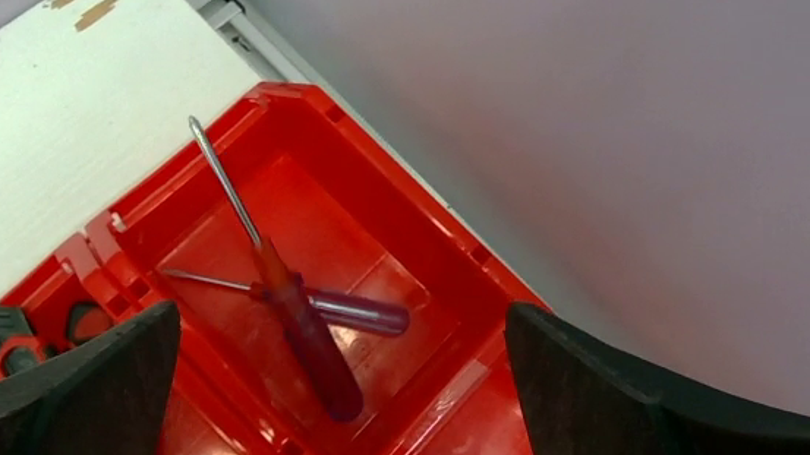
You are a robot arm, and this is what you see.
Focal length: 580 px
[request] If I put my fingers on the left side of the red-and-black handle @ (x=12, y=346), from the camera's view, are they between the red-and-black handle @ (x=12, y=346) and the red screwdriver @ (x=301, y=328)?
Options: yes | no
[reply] no
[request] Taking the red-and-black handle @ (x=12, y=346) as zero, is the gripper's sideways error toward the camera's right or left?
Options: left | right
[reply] right
